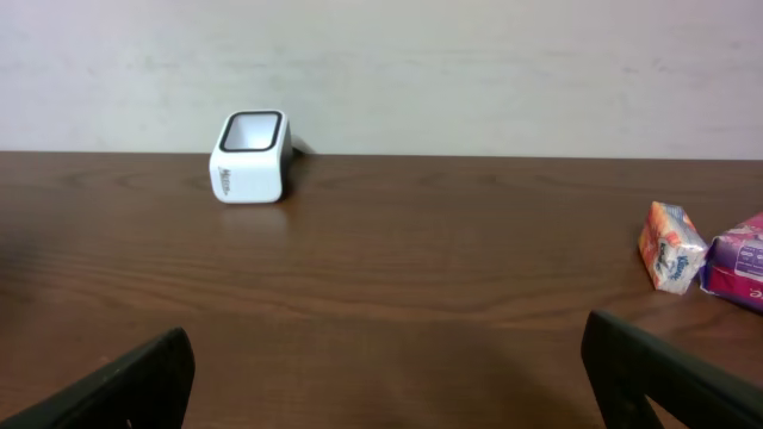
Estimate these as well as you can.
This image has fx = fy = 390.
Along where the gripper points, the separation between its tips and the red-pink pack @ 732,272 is 7.7 in.
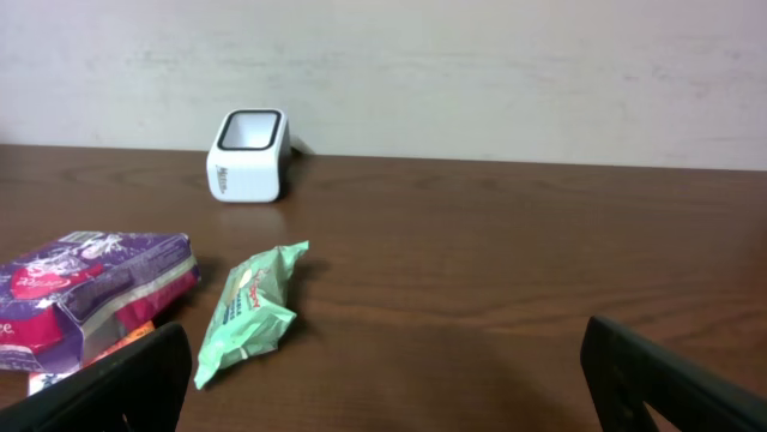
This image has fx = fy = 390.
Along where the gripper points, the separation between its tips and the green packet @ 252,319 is 5.4 in.
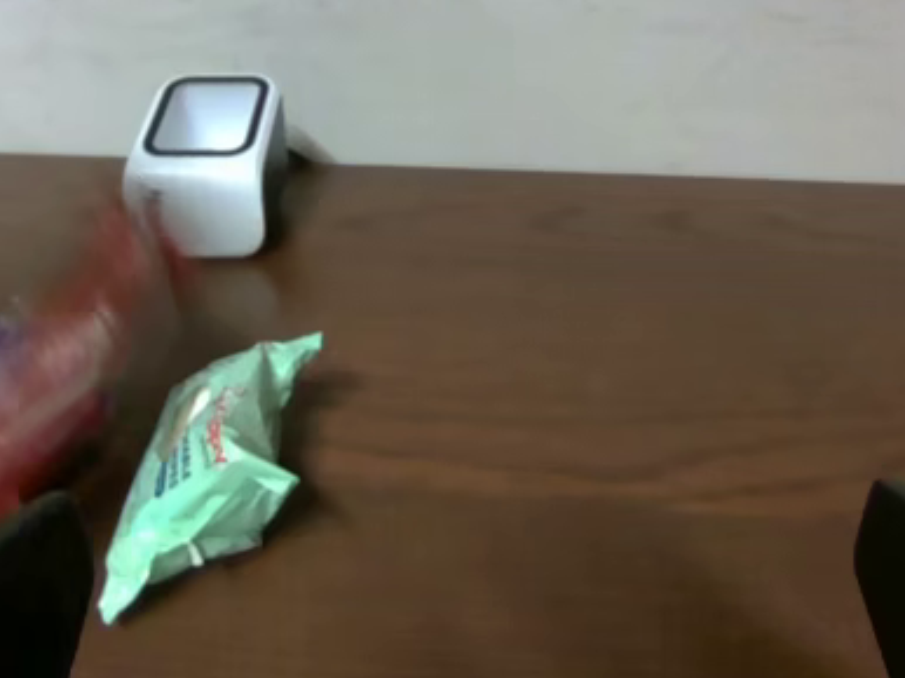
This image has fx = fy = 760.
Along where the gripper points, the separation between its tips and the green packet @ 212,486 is 5.4 in.
